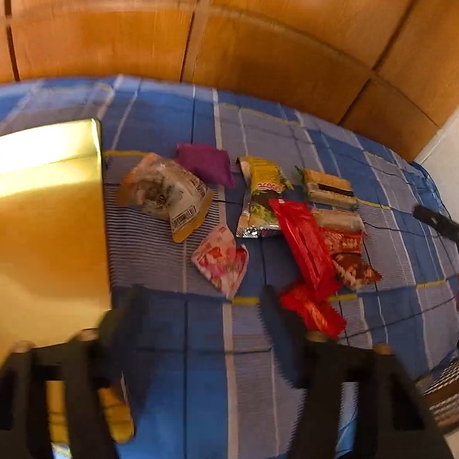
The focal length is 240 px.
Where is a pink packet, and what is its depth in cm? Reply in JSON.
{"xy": [218, 259], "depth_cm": 19.6}
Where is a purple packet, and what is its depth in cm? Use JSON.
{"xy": [209, 162], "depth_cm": 25.3}
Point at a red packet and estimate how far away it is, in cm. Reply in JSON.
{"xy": [300, 229], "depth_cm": 22.8}
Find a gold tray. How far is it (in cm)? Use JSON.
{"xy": [1, 260], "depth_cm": 17.0}
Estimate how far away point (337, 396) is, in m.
0.04
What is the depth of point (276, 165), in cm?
27.0
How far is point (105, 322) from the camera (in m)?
0.08
